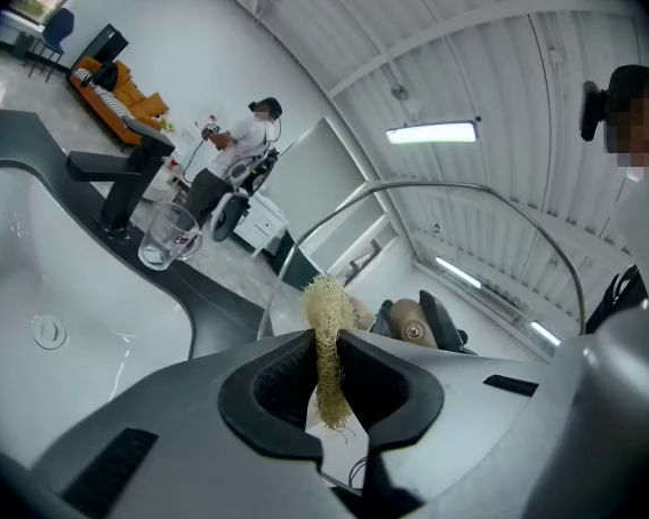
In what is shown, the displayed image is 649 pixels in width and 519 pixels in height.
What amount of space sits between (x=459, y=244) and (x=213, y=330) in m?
4.050

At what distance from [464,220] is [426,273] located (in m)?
2.614

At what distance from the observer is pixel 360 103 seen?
2042 millimetres

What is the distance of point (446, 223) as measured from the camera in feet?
9.572

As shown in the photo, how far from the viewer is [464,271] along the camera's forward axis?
10.241ft

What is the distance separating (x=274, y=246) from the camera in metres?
2.941

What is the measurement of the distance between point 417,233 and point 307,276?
297.0 cm

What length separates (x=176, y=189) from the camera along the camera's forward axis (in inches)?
73.58

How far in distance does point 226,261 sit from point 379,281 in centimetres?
405.4

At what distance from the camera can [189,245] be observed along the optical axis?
0.847 feet

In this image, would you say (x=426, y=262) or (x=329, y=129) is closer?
(x=329, y=129)

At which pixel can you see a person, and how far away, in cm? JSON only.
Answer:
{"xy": [234, 154], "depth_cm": 105.0}

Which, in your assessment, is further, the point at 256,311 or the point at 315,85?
the point at 315,85

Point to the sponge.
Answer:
(325, 350)

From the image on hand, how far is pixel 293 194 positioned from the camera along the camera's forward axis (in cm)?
297.1

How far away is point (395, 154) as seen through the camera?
253.9 centimetres

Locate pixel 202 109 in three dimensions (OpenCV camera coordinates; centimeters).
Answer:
(-165.5, -199.8, 155.0)

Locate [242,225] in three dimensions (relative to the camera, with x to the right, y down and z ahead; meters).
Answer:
(-1.159, -0.468, 2.288)
